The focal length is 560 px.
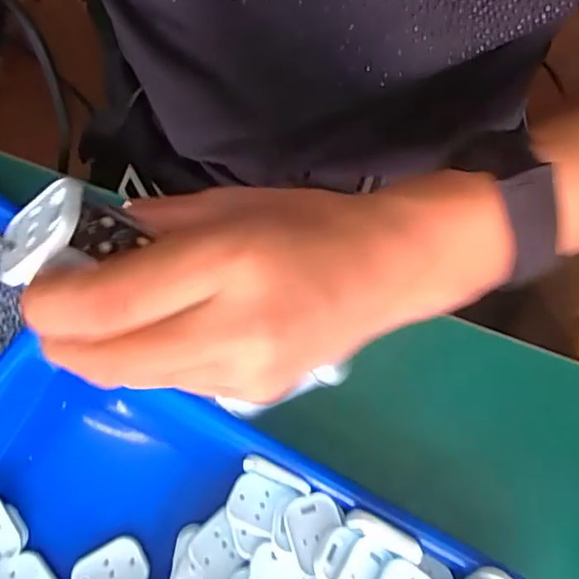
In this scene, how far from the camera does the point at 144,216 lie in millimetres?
211

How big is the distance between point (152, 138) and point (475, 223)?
0.277 meters

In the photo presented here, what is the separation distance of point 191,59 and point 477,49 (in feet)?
0.542

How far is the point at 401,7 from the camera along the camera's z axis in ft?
0.754

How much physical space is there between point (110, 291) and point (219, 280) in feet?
0.102

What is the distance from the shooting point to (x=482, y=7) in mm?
207

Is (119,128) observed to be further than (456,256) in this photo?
Yes

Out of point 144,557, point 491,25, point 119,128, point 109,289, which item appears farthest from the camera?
point 119,128

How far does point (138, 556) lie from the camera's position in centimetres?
31.1

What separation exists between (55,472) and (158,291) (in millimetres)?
217

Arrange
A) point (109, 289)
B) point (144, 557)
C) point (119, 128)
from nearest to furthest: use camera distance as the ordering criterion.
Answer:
point (109, 289) < point (144, 557) < point (119, 128)

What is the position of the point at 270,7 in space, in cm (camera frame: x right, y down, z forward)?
(-0.9, -13.4, 27.1)

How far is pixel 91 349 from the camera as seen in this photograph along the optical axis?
0.570 feet

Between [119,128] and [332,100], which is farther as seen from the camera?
[119,128]

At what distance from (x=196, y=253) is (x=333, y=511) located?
19.3cm

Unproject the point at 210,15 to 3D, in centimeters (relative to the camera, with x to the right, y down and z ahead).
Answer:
(-4.0, -14.0, 29.0)

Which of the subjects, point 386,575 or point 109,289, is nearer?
point 109,289

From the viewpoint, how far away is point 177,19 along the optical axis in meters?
0.303

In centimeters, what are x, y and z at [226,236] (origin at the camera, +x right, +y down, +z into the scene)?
(-1.9, -1.6, 17.0)

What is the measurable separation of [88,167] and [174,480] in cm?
23.6

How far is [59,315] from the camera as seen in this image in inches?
6.49

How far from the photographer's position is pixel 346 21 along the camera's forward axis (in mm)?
254

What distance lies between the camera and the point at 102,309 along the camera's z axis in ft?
0.525
